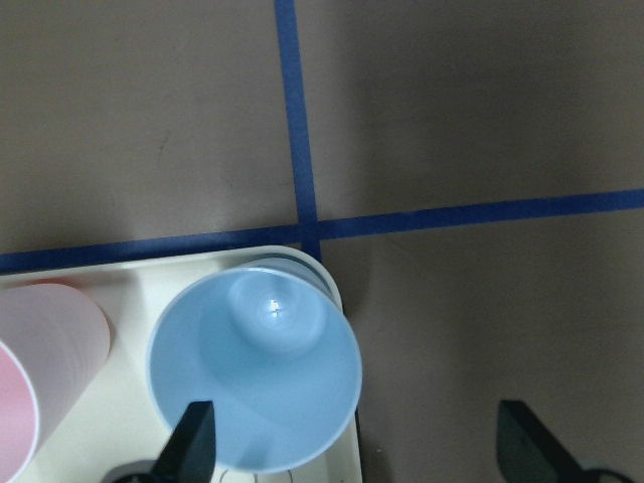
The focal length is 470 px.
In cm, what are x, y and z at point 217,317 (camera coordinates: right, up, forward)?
(-5.3, -3.7, 23.1)

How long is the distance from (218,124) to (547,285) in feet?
0.63

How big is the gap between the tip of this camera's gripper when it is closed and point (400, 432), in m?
0.11

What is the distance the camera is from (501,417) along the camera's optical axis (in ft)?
0.47

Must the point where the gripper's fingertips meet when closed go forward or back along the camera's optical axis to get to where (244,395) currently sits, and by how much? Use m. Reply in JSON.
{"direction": "forward", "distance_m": 0.054}

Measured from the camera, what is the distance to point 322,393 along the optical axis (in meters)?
0.20

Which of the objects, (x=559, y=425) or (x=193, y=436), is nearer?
(x=193, y=436)

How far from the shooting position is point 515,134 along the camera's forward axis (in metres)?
0.24

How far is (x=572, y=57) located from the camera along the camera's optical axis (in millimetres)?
231

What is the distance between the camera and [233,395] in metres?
0.21

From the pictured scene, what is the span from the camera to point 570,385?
0.837ft

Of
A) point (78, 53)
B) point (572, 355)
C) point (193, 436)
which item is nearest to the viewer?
point (193, 436)

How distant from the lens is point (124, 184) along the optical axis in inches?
9.43

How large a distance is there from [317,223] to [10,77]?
170 mm

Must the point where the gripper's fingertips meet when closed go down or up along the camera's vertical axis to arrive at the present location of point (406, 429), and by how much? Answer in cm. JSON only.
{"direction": "down", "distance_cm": 4.6}

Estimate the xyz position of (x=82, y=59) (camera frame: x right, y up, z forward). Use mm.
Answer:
(-120, 91, 231)

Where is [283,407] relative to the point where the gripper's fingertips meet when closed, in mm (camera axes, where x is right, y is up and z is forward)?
(-31, -16, 49)

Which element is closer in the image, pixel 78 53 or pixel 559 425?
pixel 78 53

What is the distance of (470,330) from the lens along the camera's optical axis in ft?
0.82

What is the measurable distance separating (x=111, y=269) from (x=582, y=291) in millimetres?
247

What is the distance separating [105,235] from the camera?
0.799 feet

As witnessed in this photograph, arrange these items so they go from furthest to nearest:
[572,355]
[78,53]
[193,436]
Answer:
[572,355] → [78,53] → [193,436]

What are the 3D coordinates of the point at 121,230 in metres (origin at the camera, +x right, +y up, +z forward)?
(-0.106, 0.007, 0.243)

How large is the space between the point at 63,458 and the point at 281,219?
18.1 centimetres

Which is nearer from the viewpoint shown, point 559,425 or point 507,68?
point 507,68

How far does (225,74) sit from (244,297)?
0.371 feet

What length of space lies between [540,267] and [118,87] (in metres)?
0.23
